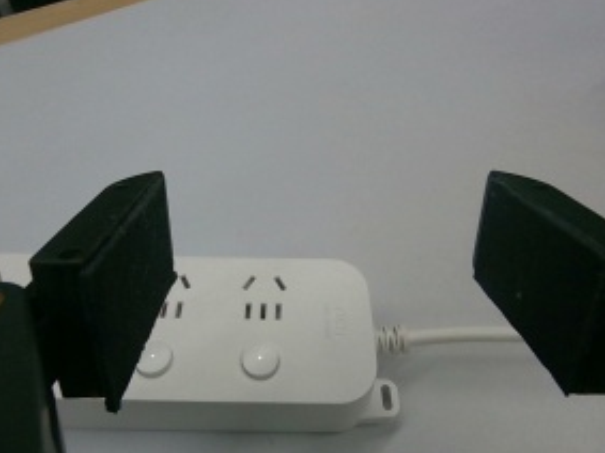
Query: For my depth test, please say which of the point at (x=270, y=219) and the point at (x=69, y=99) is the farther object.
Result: That's the point at (x=69, y=99).
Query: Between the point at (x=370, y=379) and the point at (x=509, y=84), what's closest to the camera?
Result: That would be the point at (x=370, y=379).
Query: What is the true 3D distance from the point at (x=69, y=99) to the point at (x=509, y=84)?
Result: ~353 millimeters
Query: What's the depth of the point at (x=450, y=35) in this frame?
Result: 437 millimeters or so.
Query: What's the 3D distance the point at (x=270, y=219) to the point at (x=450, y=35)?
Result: Looks like 286 millimeters.
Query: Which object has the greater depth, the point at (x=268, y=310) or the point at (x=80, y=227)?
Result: That would be the point at (x=268, y=310).
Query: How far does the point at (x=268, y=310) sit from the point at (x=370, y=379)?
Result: They're about 50 millimeters apart.
